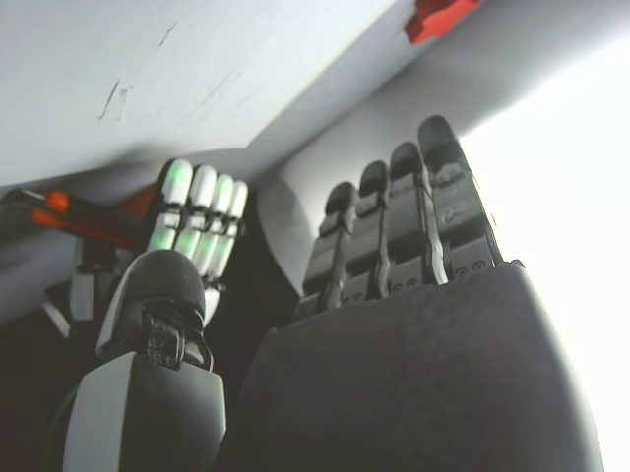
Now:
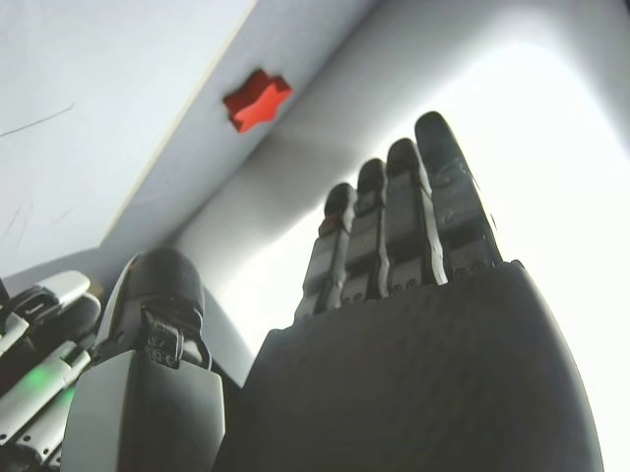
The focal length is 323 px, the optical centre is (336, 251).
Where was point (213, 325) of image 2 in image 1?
[302, 256]
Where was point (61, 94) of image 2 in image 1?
out of view
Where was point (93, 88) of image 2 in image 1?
out of view
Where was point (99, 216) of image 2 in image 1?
[263, 112]
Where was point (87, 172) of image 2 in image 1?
[291, 51]
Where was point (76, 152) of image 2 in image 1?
[301, 21]
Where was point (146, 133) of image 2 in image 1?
[351, 19]
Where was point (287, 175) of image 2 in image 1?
[423, 108]
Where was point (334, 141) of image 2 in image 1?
[490, 73]
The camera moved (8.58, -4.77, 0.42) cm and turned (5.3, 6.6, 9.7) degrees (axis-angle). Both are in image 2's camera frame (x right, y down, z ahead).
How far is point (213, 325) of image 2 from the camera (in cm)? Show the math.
Match in image 1: (302, 256)
Lens distortion: small
Without the rotation = (302, 256) rotated by (-5.3, -6.6, -9.7) degrees = (267, 295)
Disparity in x = 267 - 213 = 54 px
Pixels from centre = 267 - 336 = -69 px
Depth = (focal length * move right - pixels from centre * move ahead) / disparity = (323 * 8.58 - (-69) * 0.42) / 54 = (2771.34 - (-28.98)) / 54 = 2800.32 / 54 = 51.9 cm
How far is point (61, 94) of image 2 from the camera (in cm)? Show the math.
Match in image 1: out of view, so can't triangulate
Estimated depth: about 14.0 cm
